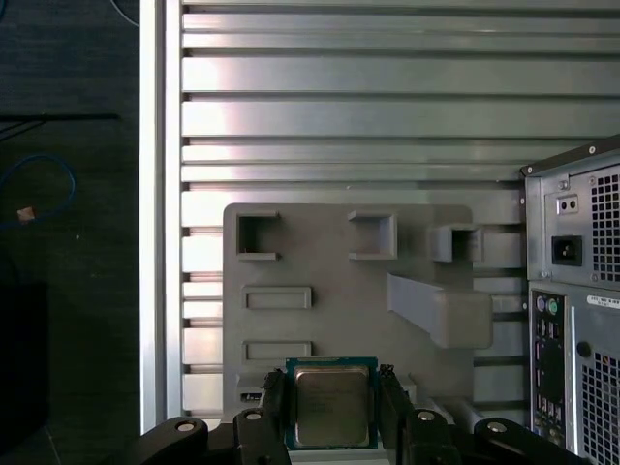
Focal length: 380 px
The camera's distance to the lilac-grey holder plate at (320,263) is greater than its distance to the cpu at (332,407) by 18 cm.
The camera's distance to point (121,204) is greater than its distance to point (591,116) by 83 cm.
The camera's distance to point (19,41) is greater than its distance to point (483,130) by 85 cm.
